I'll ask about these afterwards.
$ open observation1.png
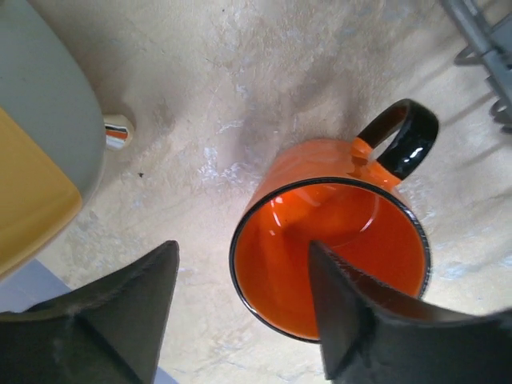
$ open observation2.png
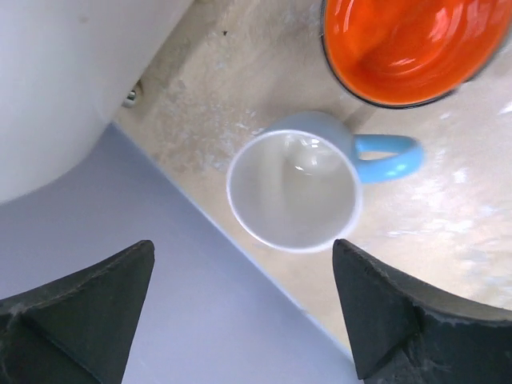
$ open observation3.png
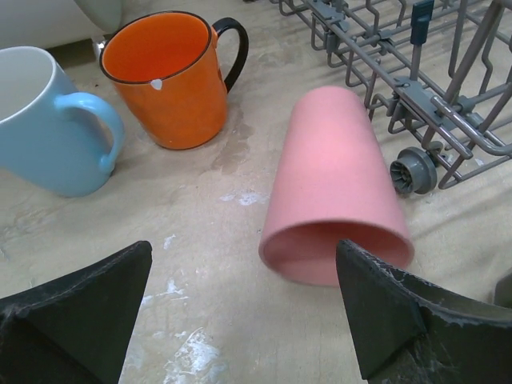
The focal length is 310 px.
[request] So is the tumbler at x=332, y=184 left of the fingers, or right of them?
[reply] right
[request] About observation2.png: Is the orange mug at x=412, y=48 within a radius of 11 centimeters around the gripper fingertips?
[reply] No
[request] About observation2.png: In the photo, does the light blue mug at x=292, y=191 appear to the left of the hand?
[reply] No
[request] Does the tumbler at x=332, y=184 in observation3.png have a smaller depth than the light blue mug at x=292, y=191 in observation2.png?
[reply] Yes
